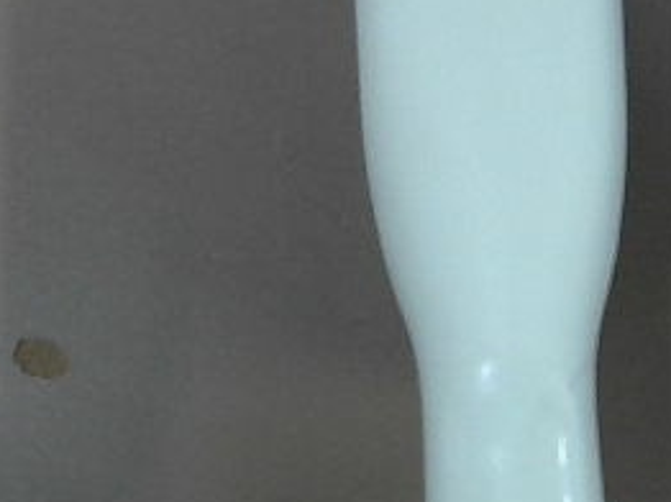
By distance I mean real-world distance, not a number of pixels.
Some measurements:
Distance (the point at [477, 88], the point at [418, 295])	2.8 cm
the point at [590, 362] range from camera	14.8 cm
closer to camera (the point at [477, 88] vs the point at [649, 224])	the point at [477, 88]
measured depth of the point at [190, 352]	22.9 cm
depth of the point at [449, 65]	15.7 cm
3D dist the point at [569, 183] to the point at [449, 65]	2.2 cm
